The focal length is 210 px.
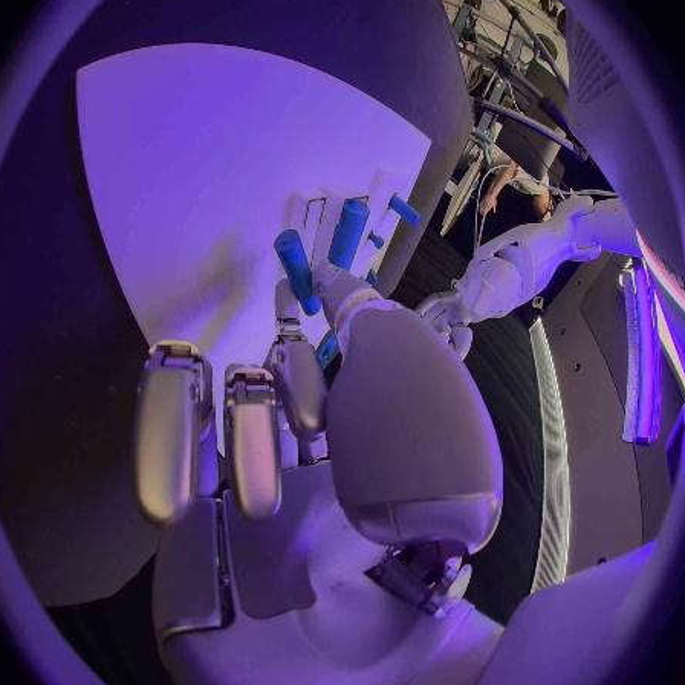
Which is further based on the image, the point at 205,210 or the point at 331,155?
the point at 331,155

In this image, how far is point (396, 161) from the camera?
0.21 metres

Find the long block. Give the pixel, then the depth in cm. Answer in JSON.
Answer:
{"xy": [350, 233], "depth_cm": 15.8}

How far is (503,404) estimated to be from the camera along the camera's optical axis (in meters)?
1.26

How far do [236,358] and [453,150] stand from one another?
587 millimetres

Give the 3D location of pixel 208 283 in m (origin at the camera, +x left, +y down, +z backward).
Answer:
(0.078, -0.028, -0.103)

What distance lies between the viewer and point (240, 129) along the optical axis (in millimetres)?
68

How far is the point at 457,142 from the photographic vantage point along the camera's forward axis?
15.09 inches

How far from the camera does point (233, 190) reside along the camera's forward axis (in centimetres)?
8.5

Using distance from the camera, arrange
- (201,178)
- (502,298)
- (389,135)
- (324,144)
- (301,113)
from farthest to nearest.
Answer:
(502,298) → (389,135) → (324,144) → (301,113) → (201,178)

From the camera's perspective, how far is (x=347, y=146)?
13.2 cm

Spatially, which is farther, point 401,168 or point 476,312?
point 476,312

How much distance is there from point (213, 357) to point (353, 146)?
6.95 inches

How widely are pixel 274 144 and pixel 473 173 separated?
67.79 inches

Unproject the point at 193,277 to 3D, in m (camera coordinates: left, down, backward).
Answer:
(0.081, -0.029, -0.092)

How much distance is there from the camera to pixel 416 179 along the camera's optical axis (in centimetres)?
30.7

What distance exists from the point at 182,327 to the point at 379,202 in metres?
0.23

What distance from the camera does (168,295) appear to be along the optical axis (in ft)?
0.27
